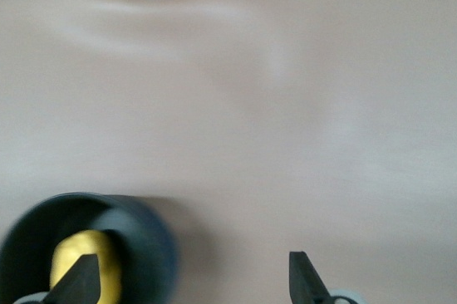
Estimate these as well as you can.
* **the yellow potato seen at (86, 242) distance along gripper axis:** 0.167 meters
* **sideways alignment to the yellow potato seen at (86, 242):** Left 0.123 meters
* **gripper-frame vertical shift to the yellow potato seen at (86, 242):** Down 0.067 meters
